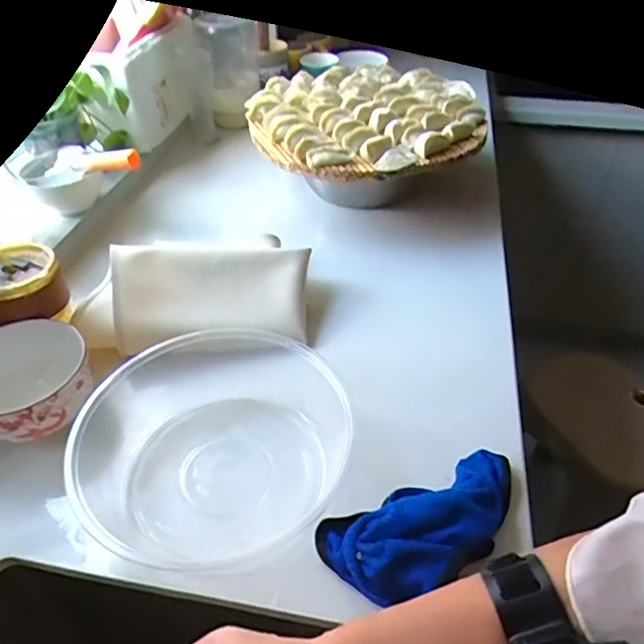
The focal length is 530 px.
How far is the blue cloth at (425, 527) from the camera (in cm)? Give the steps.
Edge pixels: (319, 557), (510, 470)
True size ≈ 16.9 cm
Apparent size = sqrt((510 - 319)^2 + (557 - 470)^2) = 210 px
Distance = focal length * true size / apparent size = 530 * 16.9 / 210 = 42.7 cm
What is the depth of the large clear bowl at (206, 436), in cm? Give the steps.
Edge pixels: (64, 451), (350, 449)
True size ≈ 26.5 cm
Apparent size = sqrt((350 - 64)^2 + (451 - 449)^2) = 286 px
Distance = focal length * true size / apparent size = 530 * 26.5 / 286 = 49.1 cm
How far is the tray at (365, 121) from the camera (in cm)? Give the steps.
Edge pixels: (247, 121), (486, 121)
True size ≈ 36.9 cm
Apparent size = 486 - 247 = 239 px
Distance = focal length * true size / apparent size = 530 * 36.9 / 239 = 81.8 cm
